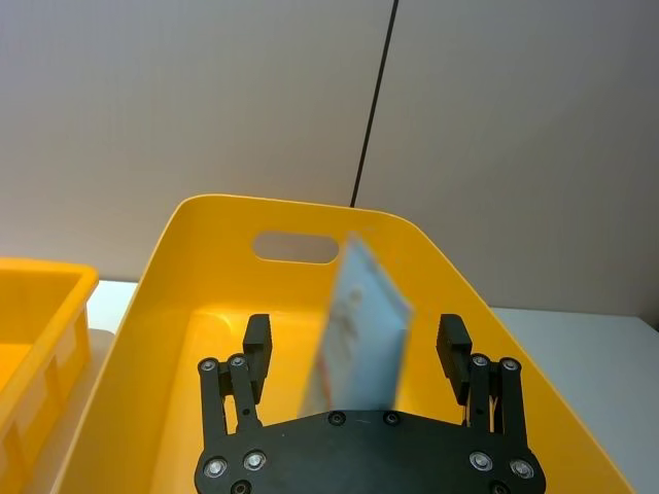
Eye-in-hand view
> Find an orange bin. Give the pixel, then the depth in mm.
x=155, y=298, 245 mm
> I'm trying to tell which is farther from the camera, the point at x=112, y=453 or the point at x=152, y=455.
Probably the point at x=152, y=455.
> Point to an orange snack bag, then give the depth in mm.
I can't answer that: there isn't an orange snack bag in the photo.
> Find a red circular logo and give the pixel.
This photo doesn't show any red circular logo.
